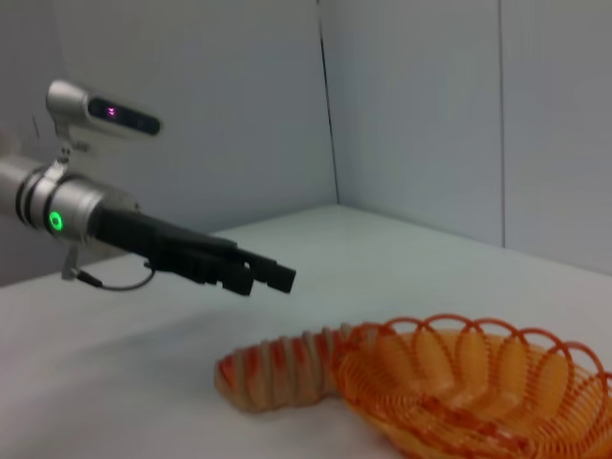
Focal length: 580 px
the surface at column 520, row 268 z distance from camera (meters): 0.65
farther target (the surface at column 487, row 54, the surface at column 216, row 192): surface at column 216, row 192
depth to the surface at column 120, row 314 (meters): 0.66
distance camera to the surface at column 201, row 338 (meters): 0.57
lens-to-surface at column 469, row 410 distance (meters): 0.39
the surface at column 130, row 229 depth (meters): 0.44
